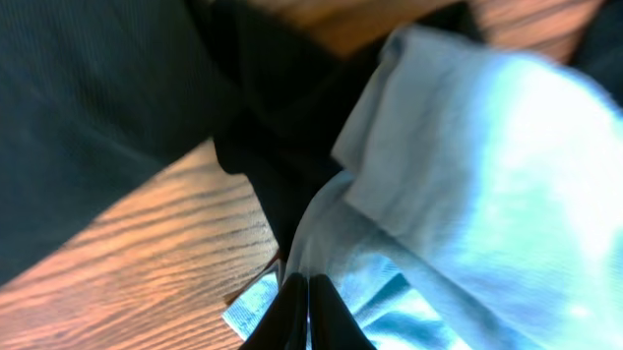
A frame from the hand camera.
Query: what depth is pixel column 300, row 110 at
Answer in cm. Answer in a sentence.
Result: Looking through the camera, pixel column 300, row 110 is about 9.1 centimetres away.
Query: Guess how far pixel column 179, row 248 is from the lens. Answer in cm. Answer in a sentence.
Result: Along the camera's viewing axis, pixel column 179, row 248 is 11.8 centimetres out.
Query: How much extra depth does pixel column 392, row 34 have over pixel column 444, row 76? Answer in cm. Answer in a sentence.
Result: Along the optical axis, pixel column 392, row 34 is offset behind pixel column 444, row 76 by 2.2 centimetres.
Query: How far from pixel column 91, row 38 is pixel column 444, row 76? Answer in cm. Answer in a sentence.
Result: The 3D distance between pixel column 444, row 76 and pixel column 91, row 38 comes to 9.1 centimetres.
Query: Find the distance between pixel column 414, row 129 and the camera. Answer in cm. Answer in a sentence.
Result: Pixel column 414, row 129 lies at roughly 6.6 centimetres from the camera.
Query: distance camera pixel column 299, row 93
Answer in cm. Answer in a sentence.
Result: In camera coordinates, pixel column 299, row 93 has a depth of 8.9 centimetres.
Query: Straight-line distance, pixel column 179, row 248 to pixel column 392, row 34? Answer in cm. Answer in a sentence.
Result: Pixel column 179, row 248 and pixel column 392, row 34 sit about 10.2 centimetres from each other.
